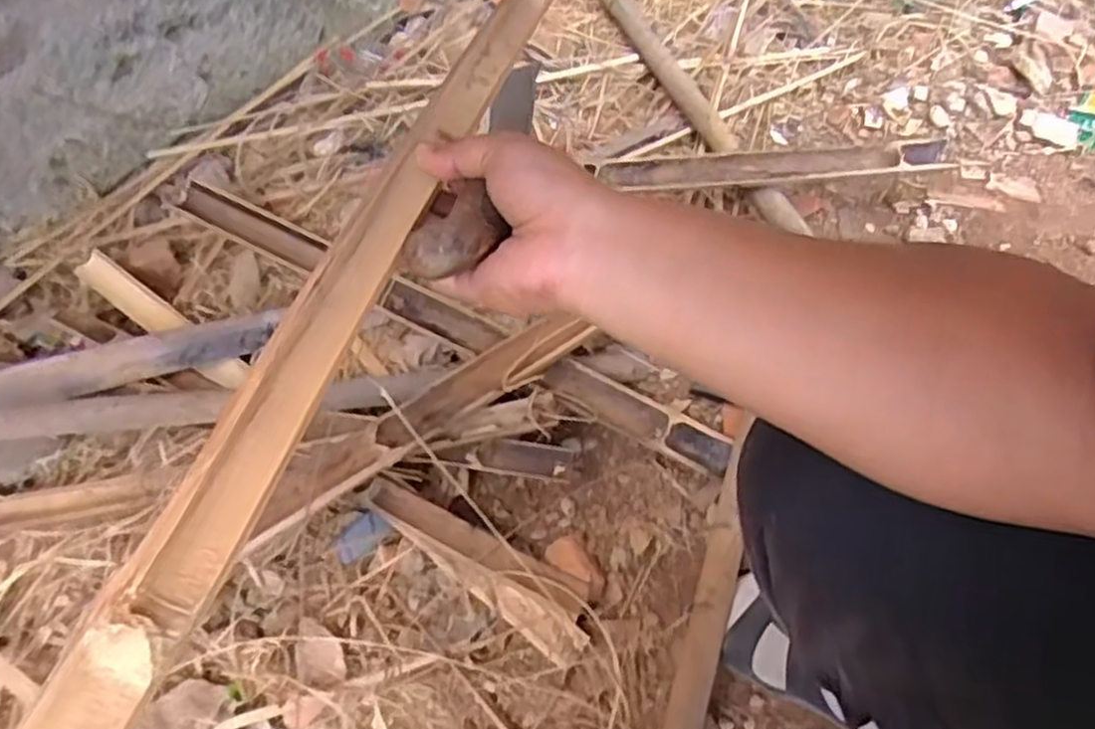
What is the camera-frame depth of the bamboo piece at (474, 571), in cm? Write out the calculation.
Opposite edges: (380, 478), (586, 648)
Actual span parallel to the image plane: about 26.9 cm
Span in the image = sqrt((586 - 380)^2 + (648 - 478)^2) = 267 px
Focal length: about 780 px
Depth = focal length * actual span / span in the image = 780 * 26.9 / 267 = 78.6 cm
